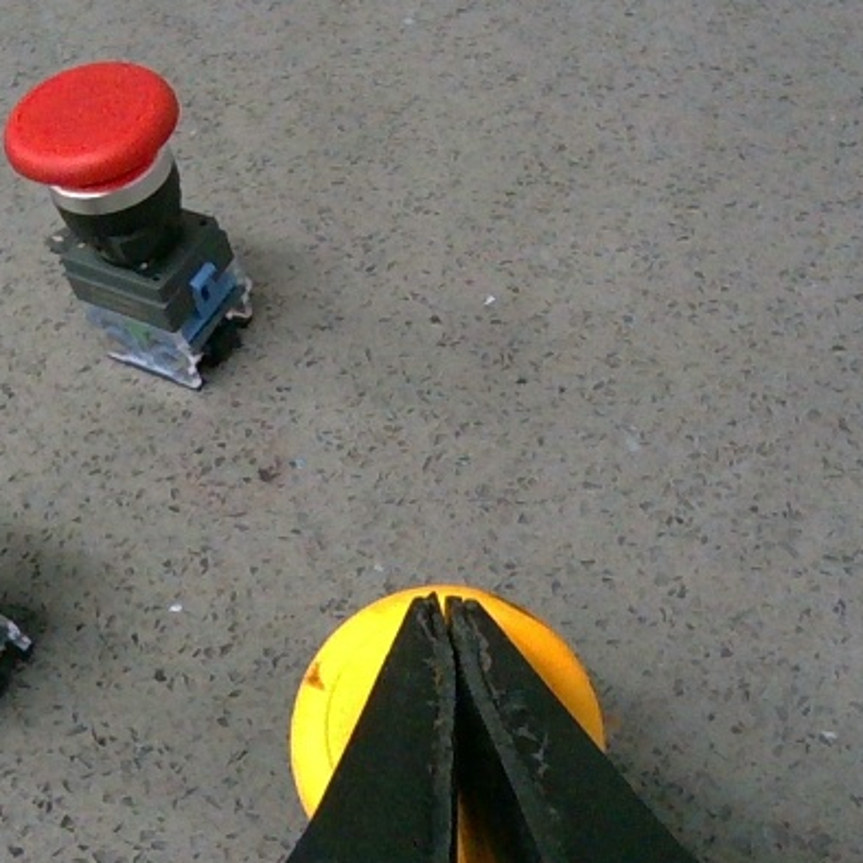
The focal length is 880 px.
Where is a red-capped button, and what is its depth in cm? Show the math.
Location: (90, 128)
Edge pixels: (7, 125), (174, 125)
Size in pixels = 174 - 7 = 167 px
Actual size ≈ 3.6 cm
Distance = focal length * actual size / size in pixels = 880 * 3.6 / 167 = 19.0 cm
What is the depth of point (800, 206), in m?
0.25
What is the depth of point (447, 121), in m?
0.29
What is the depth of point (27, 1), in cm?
36.7
